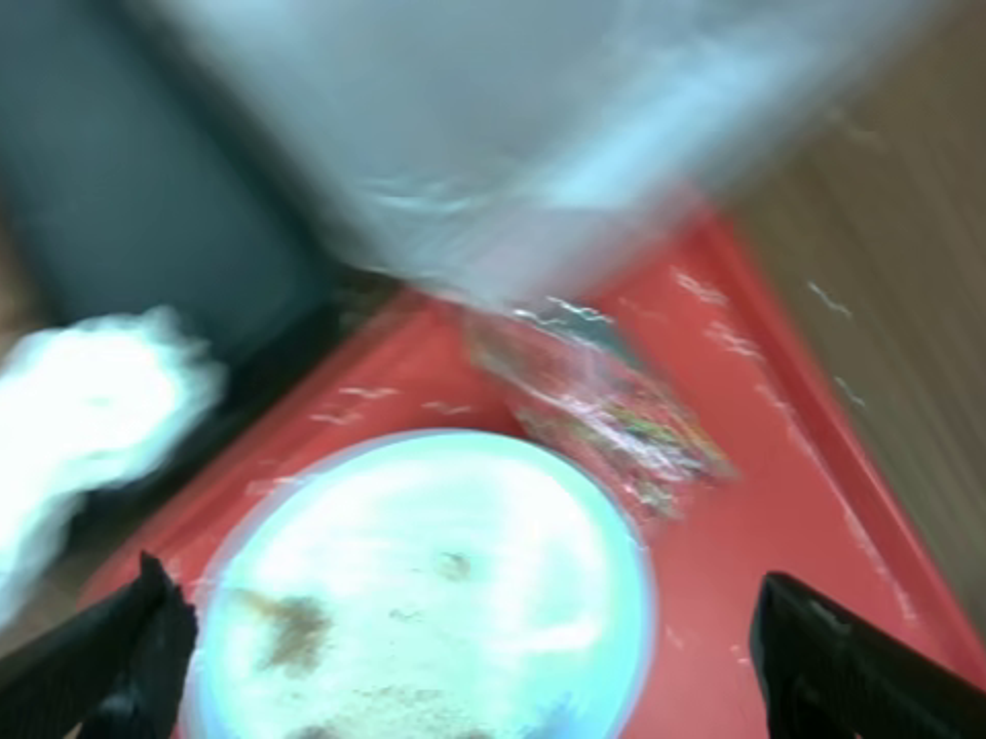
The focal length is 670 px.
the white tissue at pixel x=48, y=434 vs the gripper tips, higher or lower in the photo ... higher
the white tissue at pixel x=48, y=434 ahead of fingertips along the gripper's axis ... 11.2 cm
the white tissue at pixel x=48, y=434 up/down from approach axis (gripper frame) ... 4.0 cm down
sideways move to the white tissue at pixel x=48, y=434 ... 13.6 cm left
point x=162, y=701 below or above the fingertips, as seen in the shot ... below
